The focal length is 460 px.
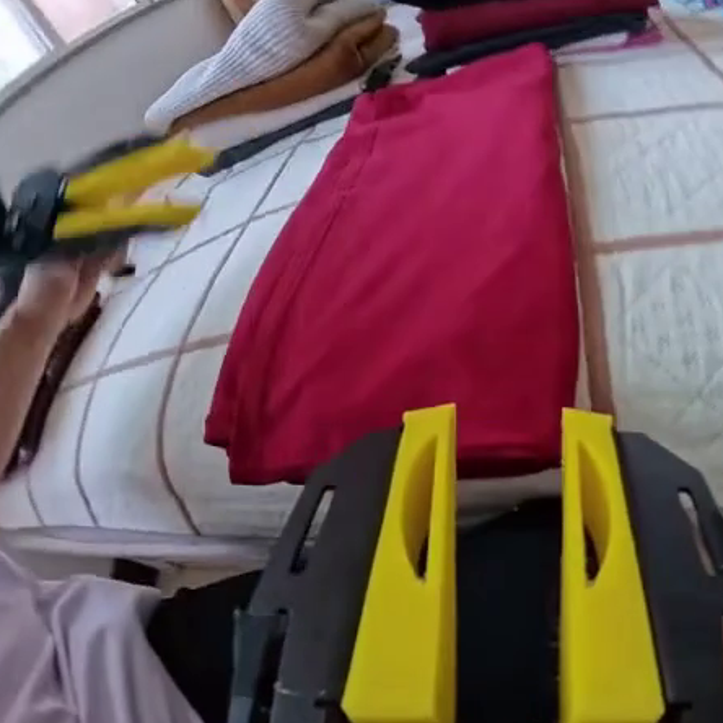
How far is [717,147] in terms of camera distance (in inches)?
11.11

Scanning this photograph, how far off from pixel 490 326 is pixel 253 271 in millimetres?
299

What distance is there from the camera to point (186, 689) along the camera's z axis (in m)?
0.298

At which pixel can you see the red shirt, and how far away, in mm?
(416, 264), 347 mm

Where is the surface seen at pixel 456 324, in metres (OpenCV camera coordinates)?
(0.060, -0.024, 0.292)

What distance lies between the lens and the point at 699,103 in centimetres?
33.5

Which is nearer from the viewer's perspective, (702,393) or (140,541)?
(702,393)

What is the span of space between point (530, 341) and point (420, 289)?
98 mm

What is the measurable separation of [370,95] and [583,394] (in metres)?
0.551

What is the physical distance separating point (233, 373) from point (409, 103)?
0.425 metres

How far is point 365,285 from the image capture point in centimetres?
36.2

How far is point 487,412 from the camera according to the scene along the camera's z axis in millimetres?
250

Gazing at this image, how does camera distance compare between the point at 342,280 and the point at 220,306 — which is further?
the point at 220,306

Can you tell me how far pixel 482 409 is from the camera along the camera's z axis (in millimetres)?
252

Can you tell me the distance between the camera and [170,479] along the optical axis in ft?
1.412

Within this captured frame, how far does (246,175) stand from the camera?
0.772m

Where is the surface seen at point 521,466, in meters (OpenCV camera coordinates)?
(0.090, 0.058, 0.242)
